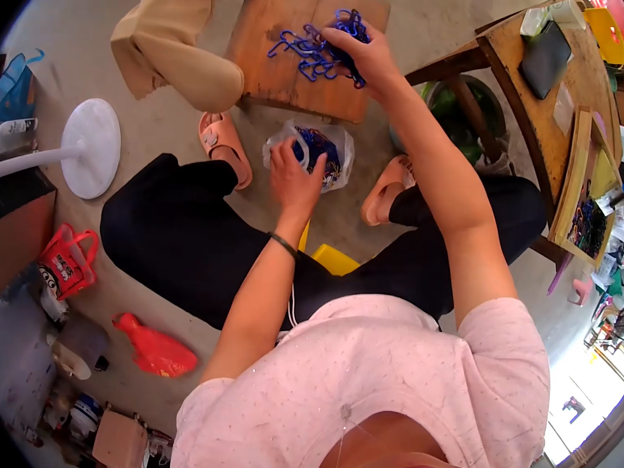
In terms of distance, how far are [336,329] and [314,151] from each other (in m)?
0.542

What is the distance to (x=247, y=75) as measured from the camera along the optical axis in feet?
1.253

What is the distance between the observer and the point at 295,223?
0.403 metres

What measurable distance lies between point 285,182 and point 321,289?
291 millimetres

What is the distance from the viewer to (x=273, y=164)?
1.406ft

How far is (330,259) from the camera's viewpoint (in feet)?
1.822

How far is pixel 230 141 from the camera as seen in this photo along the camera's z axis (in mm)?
636

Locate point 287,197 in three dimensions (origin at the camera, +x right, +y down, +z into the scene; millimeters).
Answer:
(-41, -63, 422)

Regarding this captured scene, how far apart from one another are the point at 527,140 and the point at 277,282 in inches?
19.45

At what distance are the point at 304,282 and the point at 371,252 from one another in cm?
30.8

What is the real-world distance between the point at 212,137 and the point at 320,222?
0.428m

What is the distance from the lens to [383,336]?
212 millimetres

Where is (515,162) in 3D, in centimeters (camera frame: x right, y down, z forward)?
(90.7, -32.8, 80.3)

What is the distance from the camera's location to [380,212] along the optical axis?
0.686 m

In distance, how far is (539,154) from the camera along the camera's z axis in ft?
0.903

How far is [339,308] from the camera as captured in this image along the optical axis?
366 millimetres

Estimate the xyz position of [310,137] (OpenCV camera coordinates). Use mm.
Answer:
(-7, -270, 665)

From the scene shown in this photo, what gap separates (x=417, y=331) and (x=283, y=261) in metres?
0.222
